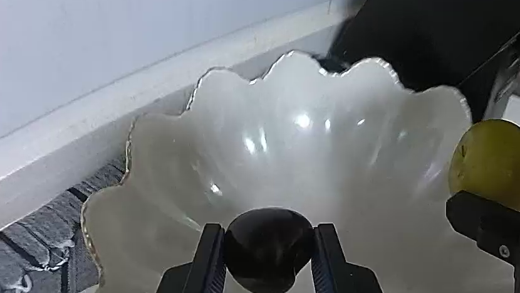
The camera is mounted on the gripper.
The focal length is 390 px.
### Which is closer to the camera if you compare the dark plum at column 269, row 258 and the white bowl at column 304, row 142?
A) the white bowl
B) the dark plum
B

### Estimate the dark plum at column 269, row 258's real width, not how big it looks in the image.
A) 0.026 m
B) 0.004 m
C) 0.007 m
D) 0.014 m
A

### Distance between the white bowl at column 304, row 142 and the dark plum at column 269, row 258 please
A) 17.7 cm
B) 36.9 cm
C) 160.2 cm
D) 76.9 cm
A

